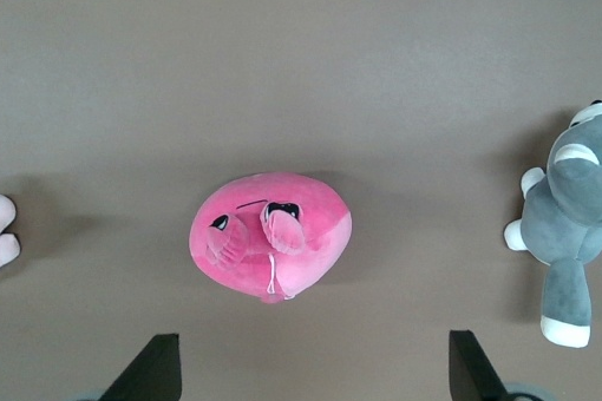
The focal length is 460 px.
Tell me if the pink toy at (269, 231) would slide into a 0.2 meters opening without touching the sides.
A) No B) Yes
B

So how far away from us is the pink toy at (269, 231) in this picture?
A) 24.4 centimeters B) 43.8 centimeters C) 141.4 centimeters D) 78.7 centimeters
B

